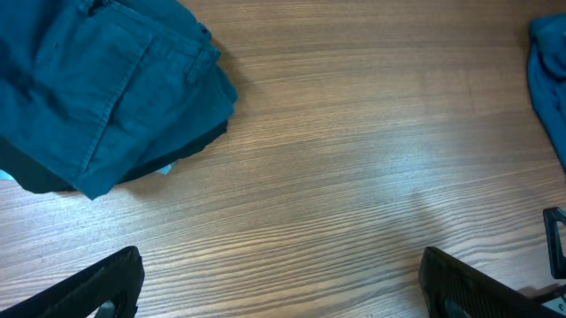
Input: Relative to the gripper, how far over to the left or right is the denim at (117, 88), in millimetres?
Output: 170 left
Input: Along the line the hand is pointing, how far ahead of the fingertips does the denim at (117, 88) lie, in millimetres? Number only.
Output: 221
